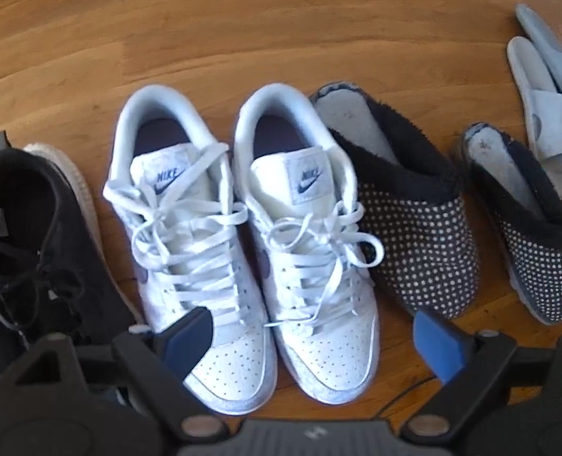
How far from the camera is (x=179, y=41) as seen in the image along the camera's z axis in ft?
1.366

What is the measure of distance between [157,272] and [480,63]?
50.8cm

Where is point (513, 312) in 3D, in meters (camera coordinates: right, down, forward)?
(0.271, 0.101, 0.395)

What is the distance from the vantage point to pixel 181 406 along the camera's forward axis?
69 millimetres

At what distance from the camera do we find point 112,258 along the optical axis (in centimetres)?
34.0

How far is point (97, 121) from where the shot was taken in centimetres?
38.4

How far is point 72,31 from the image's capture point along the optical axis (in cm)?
40.0

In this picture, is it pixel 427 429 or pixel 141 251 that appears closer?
pixel 427 429

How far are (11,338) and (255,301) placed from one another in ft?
0.726

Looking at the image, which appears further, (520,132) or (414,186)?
(520,132)

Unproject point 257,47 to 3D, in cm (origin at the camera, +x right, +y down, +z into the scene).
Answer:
(-3.1, -21.1, 42.7)

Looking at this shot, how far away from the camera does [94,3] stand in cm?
41.1

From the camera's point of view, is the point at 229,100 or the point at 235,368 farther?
the point at 229,100

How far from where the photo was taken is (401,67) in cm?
45.1

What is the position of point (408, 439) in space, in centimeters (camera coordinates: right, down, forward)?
(2.1, 3.7, 5.8)

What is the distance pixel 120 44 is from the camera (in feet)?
1.330

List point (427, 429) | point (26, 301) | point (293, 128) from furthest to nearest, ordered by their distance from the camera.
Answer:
point (293, 128) → point (26, 301) → point (427, 429)

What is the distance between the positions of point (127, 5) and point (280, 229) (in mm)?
376

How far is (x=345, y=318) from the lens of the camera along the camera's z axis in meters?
0.311

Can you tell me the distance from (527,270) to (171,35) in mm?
492

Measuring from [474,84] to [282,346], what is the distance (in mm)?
423

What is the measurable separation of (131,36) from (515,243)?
19.93 inches

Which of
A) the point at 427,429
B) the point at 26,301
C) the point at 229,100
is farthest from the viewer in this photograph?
the point at 229,100
